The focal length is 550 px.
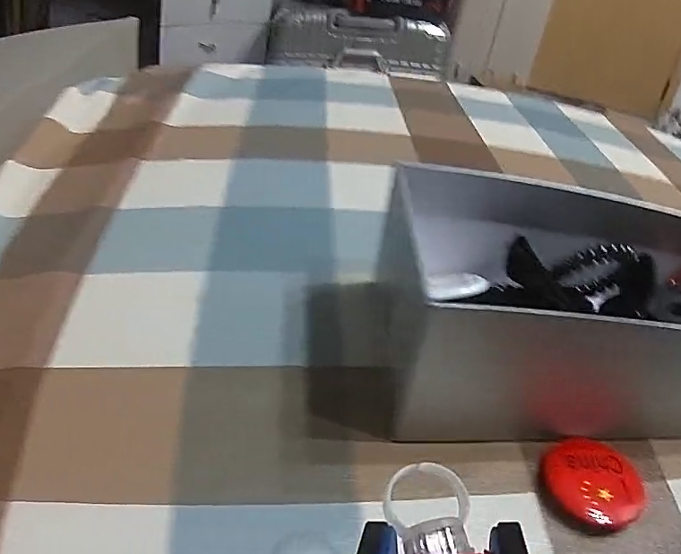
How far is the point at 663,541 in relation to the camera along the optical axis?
16.1 centimetres

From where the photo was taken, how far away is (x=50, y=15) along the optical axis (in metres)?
1.537

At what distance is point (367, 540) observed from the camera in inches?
4.00

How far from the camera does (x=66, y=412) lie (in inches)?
7.50

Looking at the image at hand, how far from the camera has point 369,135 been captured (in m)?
0.414

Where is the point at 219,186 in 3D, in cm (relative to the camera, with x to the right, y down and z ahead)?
(-7.5, -5.8, 33.3)

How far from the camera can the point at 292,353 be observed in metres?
0.224

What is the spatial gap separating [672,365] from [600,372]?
0.100 feet

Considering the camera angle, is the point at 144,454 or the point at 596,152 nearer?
the point at 144,454

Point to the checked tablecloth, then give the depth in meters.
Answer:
(102, 349), 0.218 meters

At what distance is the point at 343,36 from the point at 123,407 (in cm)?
135.1

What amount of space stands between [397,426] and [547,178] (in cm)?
28.2

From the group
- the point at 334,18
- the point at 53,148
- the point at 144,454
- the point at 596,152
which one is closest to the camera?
the point at 144,454

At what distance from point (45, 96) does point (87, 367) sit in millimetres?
297

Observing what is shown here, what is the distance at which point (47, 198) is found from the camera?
0.315 meters

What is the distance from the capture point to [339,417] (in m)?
0.199

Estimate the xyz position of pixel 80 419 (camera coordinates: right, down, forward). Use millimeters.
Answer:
(-100, 48, 188)

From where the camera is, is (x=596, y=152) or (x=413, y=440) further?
(x=596, y=152)
